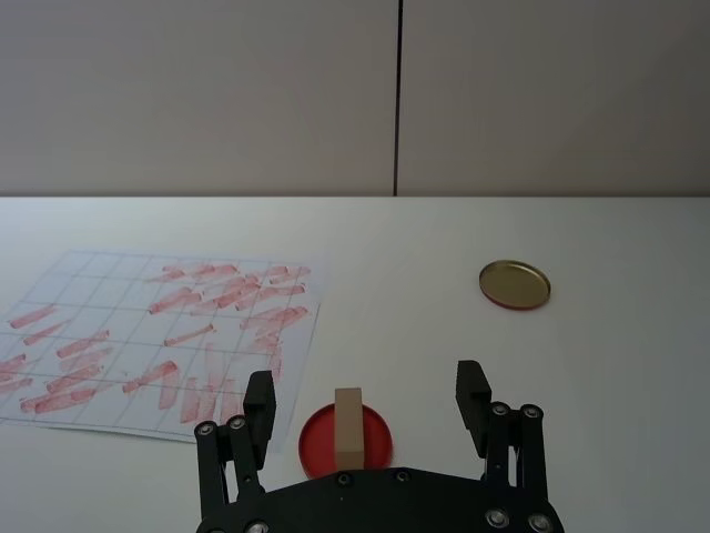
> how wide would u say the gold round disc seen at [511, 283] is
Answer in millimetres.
About 71 millimetres, judging by the image.
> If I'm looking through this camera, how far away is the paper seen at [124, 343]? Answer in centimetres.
It's about 38.7 centimetres away.
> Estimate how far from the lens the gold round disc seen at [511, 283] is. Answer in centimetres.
44.1 centimetres.
